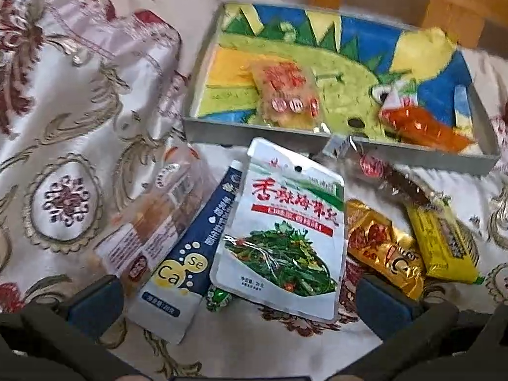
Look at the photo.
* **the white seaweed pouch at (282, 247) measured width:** 0.094 m
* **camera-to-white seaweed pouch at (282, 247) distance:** 0.261 m
